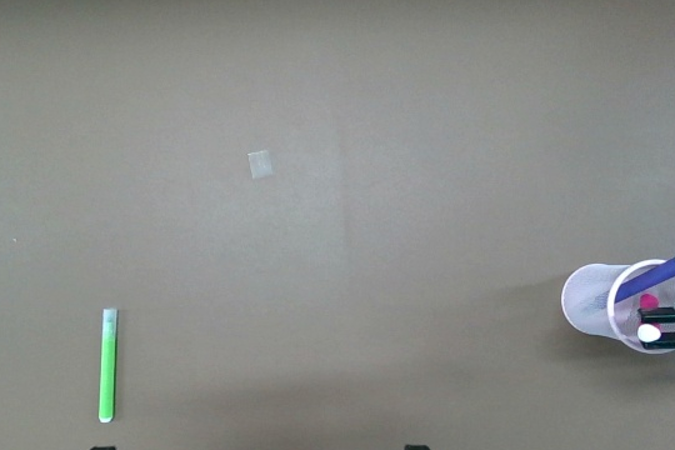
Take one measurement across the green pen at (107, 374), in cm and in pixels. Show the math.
True size ≈ 13.2 cm
Edges: (106, 422), (109, 309)
Apparent size = √((109 - 106)² + (422 - 309)²) = 113 px
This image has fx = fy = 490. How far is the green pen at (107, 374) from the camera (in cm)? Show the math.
Depth = focal length × true size / apparent size = 490 × 13.2 / 113 = 57.2 cm
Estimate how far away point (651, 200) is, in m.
0.552
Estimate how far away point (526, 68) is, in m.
0.555
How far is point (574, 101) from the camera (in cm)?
55.4
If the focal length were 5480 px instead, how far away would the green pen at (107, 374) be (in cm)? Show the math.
Depth = focal length × true size / apparent size = 5480 × 13.2 / 113 = 640.1 cm
